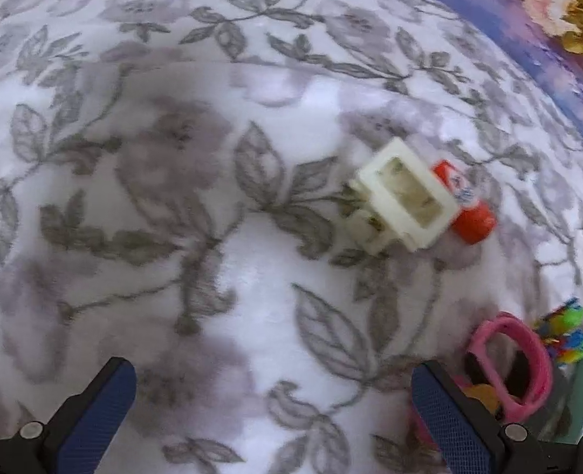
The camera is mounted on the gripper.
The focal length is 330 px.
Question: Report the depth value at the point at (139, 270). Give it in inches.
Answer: Close to 5.5 inches.

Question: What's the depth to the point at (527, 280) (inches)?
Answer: 7.5 inches or so.

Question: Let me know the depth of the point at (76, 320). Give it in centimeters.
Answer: 12.6 centimeters or so.

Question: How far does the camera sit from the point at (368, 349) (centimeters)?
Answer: Somewhere near 15.3 centimeters.

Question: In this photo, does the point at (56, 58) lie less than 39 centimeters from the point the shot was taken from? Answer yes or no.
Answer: yes

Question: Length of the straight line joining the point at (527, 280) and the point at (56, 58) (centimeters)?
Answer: Roughly 36.6 centimeters.

